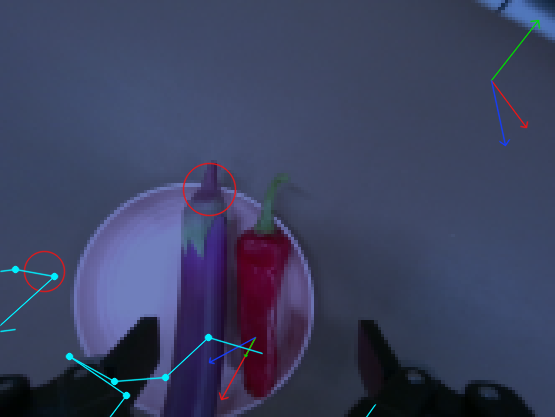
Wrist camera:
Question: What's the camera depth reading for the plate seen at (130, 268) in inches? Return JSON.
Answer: {"answer_in": 11.6}

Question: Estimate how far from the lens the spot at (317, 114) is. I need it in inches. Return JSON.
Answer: {"answer_in": 11.7}

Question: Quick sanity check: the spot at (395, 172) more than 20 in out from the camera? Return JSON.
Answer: {"answer": false}

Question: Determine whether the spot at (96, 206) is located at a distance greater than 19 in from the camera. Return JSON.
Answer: {"answer": false}

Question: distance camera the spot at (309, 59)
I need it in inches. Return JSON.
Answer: {"answer_in": 11.7}

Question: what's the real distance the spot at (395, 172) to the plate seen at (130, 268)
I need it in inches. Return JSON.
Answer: {"answer_in": 9.8}

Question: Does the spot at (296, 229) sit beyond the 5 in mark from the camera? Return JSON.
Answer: {"answer": true}

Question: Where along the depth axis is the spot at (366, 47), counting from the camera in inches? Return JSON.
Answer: {"answer_in": 11.6}

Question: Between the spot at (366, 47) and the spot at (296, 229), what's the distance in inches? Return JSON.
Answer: {"answer_in": 6.8}

